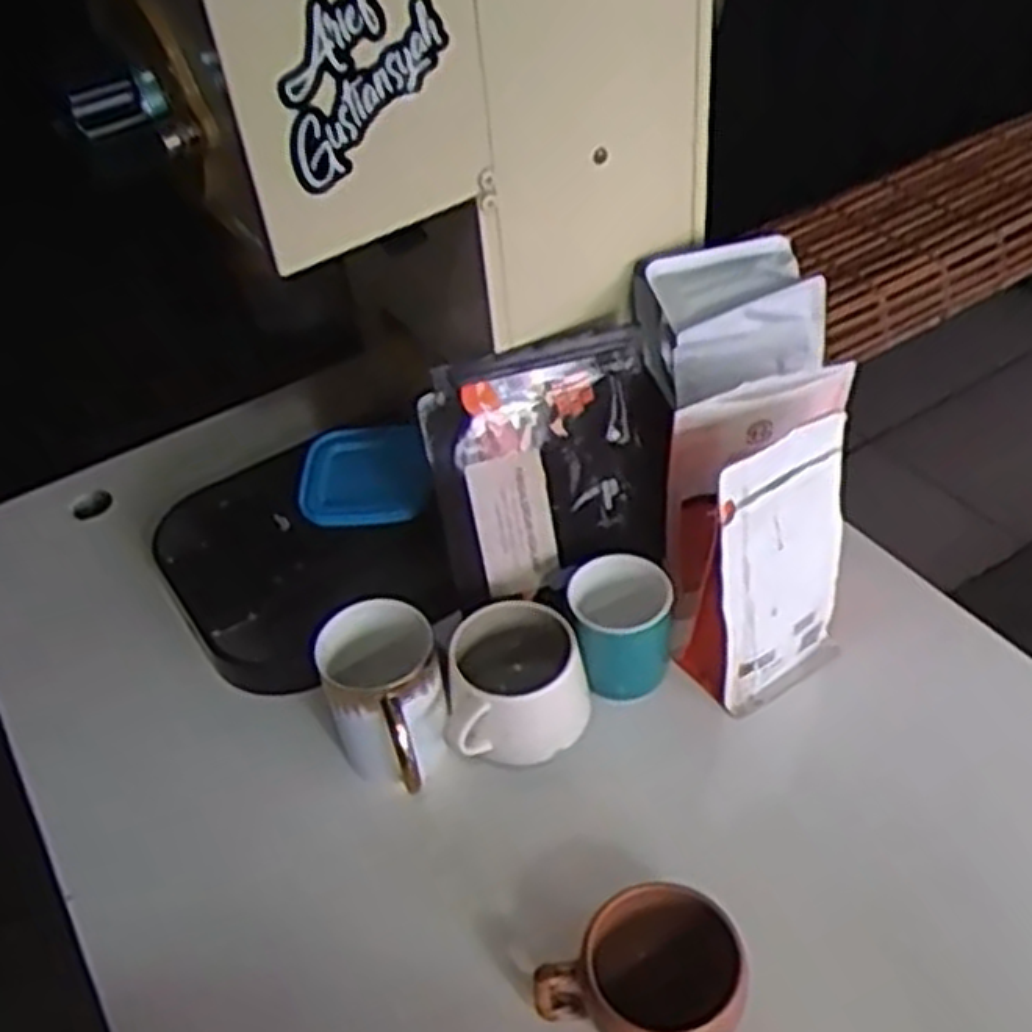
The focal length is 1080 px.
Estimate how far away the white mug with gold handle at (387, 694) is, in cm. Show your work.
Opposite edges: (363, 600), (414, 793)
Actual span ≈ 12.4 cm
Span in the image = √((414 − 363)² + (793 − 600)²) = 200 px
Distance = focal length × actual span ÷ span in the image = 1080 × 12.4 ÷ 200 = 67.0 cm
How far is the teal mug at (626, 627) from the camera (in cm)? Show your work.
Opposite edges: (619, 553), (619, 700)
Actual span ≈ 9.7 cm
Span in the image = 700 − 553 = 147 px
Distance = focal length × actual span ÷ span in the image = 1080 × 9.7 ÷ 147 = 71.3 cm
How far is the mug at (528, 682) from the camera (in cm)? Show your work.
Opposite edges: (519, 600), (519, 766)
Actual span ≈ 10.6 cm
Span in the image = 766 − 600 = 166 px
Distance = focal length × actual span ÷ span in the image = 1080 × 10.6 ÷ 166 = 69.0 cm
